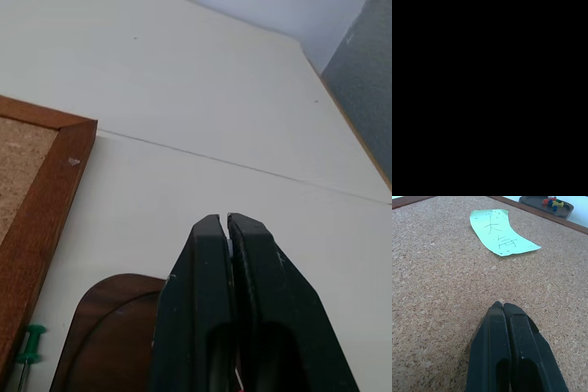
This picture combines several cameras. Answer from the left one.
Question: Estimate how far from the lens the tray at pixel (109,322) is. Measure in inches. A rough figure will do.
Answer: 5

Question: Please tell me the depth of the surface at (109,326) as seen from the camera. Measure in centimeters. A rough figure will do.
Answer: 12

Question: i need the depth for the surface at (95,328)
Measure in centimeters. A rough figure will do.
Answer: 12

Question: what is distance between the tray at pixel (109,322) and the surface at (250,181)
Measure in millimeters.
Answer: 137

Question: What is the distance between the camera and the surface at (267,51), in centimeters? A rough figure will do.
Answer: 43

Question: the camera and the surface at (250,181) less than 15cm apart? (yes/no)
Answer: No.

